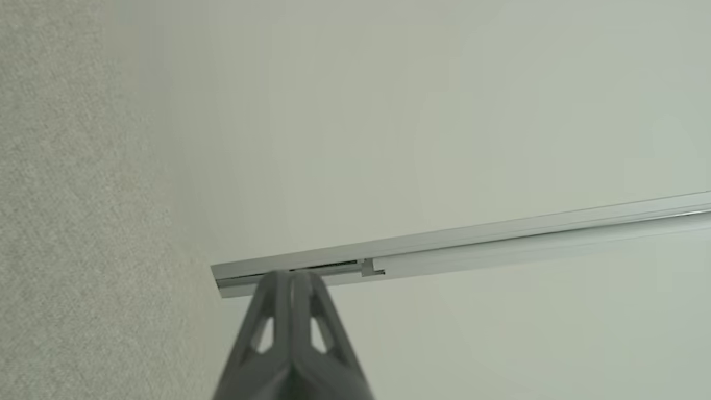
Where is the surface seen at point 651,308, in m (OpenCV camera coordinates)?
(0.423, 0.158, 0.756)

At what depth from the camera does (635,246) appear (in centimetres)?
73.0

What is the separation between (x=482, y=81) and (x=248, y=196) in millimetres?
341

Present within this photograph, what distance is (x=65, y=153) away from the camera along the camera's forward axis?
24.0cm

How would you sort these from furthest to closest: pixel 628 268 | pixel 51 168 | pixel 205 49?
pixel 628 268 → pixel 205 49 → pixel 51 168

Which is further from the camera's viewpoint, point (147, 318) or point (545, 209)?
point (545, 209)

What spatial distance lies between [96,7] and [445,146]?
0.473 metres

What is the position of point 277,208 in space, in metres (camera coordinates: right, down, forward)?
(-0.111, 0.013, 0.725)

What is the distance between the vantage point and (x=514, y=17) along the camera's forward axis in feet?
2.091

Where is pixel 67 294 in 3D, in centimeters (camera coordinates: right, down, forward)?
(-13.2, 4.3, 21.8)

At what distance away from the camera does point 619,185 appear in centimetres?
70.4

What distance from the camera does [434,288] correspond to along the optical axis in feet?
2.499

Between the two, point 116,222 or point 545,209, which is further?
point 545,209

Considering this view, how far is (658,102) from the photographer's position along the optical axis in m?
0.667

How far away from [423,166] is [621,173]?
9.98 inches

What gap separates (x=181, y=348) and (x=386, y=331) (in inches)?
20.01

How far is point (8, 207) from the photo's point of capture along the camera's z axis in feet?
0.640

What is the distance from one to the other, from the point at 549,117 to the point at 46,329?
2.048 ft

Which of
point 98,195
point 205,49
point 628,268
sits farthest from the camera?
point 628,268

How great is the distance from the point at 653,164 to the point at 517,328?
288 millimetres

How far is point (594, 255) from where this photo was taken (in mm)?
736

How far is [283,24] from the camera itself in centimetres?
64.4

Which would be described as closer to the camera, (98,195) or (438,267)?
(98,195)
